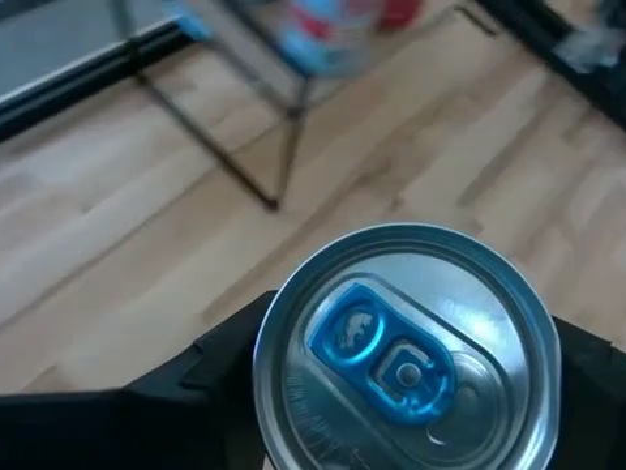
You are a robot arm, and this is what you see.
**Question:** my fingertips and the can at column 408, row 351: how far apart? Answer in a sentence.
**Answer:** The Euclidean distance from the gripper fingertips to the can at column 408, row 351 is 3.1 centimeters.

